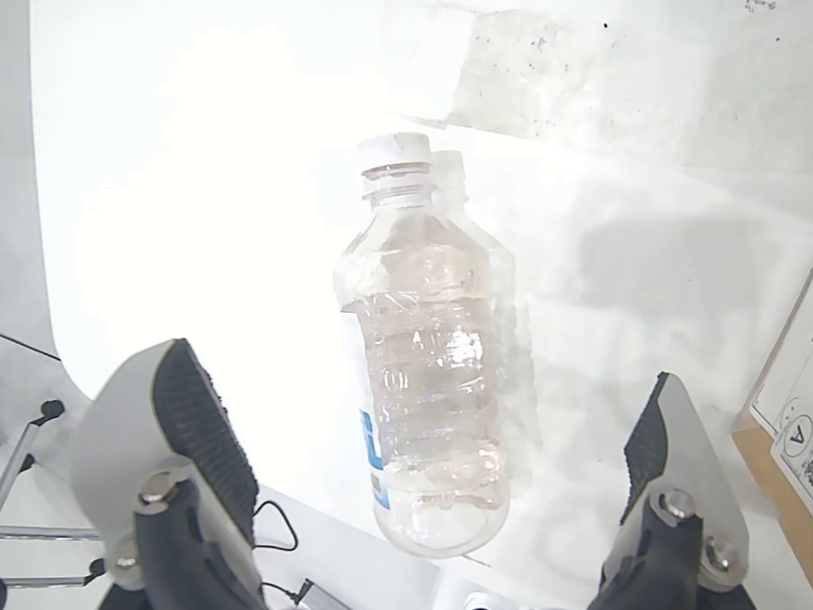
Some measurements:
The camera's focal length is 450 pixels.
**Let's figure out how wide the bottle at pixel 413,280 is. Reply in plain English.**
Looks like 58mm.

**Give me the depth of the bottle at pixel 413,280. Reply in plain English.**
Roughly 169mm.

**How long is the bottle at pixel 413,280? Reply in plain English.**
I'd say 177mm.

